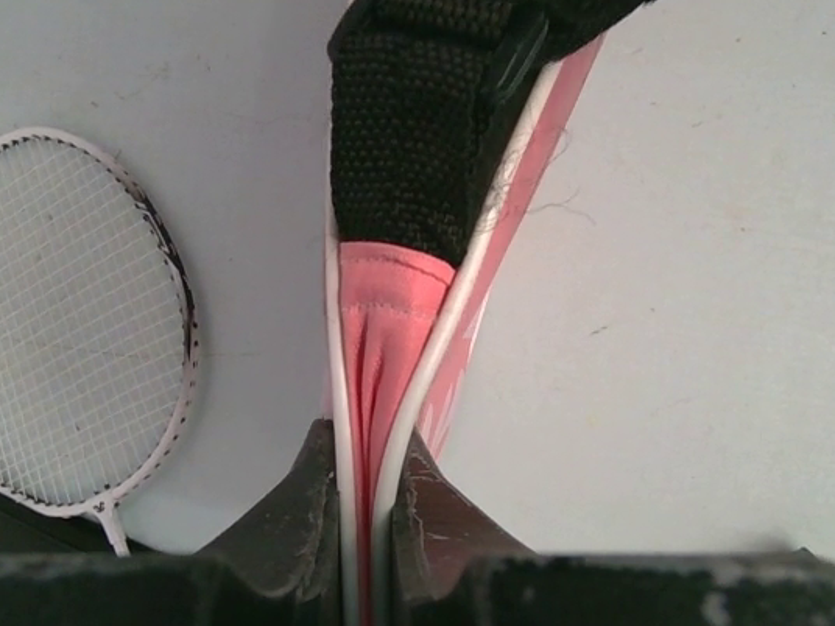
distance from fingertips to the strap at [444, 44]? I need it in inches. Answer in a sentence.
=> The separation between the fingertips and the strap at [444, 44] measures 3 in.
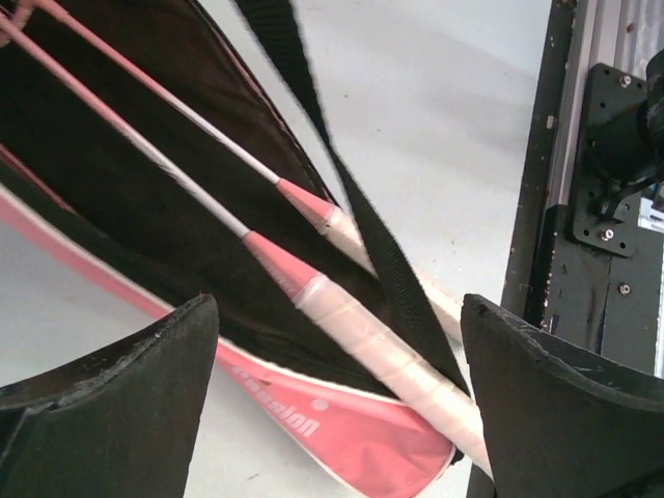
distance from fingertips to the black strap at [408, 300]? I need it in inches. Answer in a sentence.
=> The separation between the fingertips and the black strap at [408, 300] measures 5 in.
